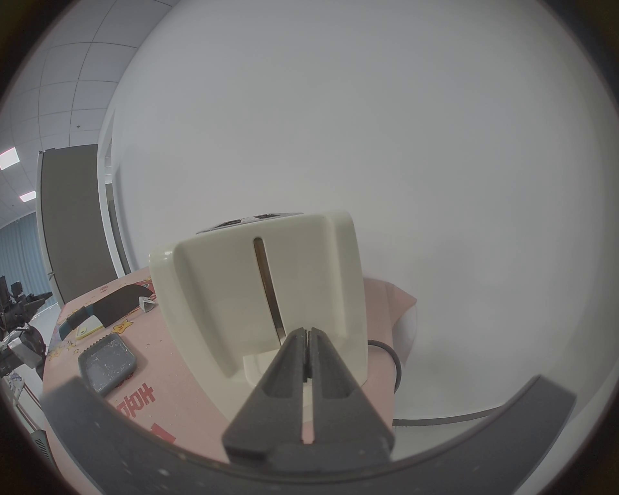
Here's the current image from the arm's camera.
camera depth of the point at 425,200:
9.9 inches
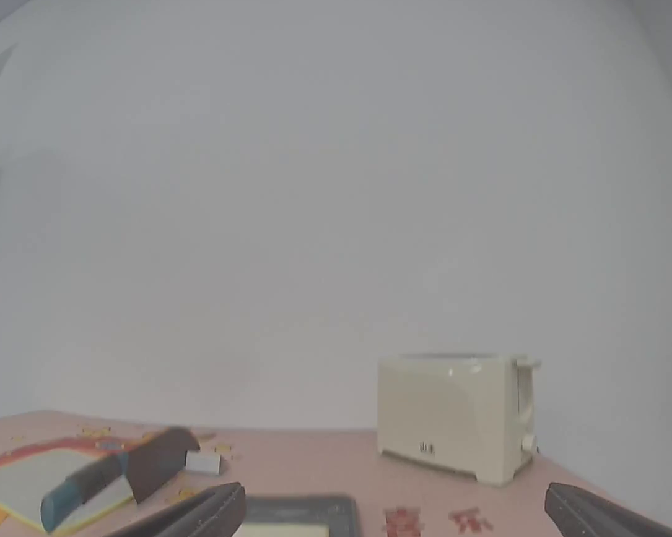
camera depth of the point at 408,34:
33.2 inches
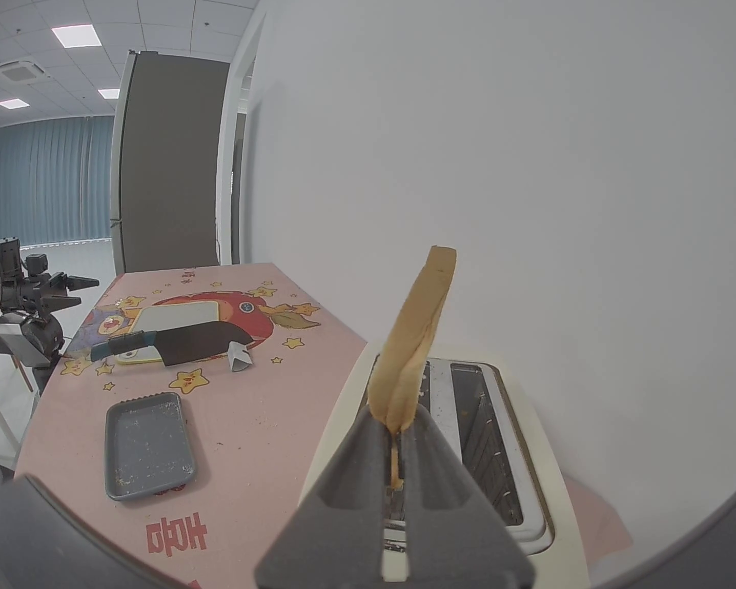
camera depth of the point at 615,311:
7.3 inches
